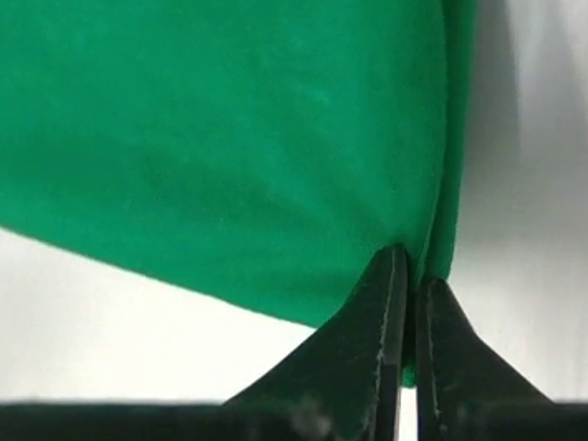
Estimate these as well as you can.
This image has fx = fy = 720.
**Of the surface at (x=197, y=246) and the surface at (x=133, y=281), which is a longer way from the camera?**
surface at (x=133, y=281)

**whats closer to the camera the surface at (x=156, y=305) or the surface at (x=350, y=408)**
surface at (x=350, y=408)

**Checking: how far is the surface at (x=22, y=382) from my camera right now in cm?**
39.9

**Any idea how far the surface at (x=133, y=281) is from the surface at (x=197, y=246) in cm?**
7.7

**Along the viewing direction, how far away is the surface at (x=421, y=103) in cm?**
15.3

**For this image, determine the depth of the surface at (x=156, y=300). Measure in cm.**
27.7

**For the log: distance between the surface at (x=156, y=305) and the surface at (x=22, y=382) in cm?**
15.7

